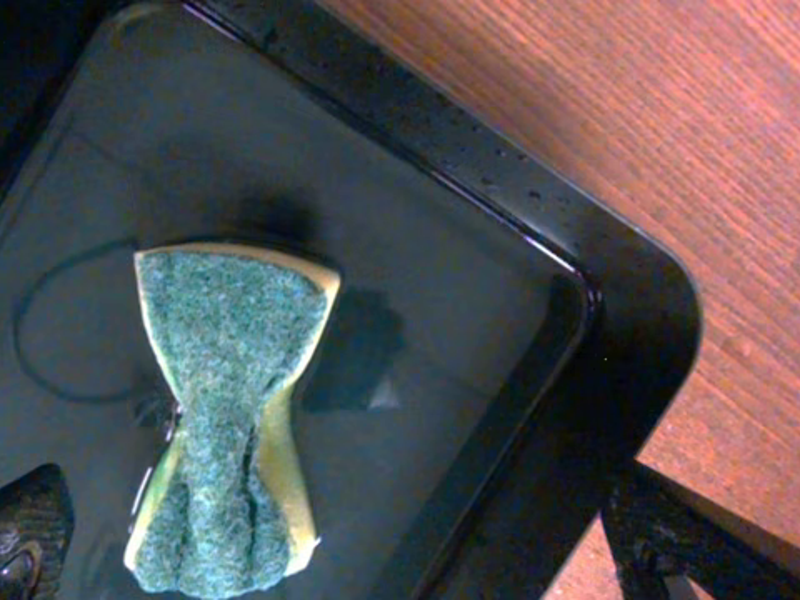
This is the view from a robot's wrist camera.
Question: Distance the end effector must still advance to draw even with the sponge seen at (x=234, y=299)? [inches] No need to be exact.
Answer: 2 inches

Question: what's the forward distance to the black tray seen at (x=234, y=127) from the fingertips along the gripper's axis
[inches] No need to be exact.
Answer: 4 inches

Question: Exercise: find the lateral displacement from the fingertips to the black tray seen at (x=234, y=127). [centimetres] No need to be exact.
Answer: left: 3 centimetres

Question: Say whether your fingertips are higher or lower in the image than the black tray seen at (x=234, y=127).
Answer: lower

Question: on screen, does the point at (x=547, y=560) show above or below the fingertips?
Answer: below

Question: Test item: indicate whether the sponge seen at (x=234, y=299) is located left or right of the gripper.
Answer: left

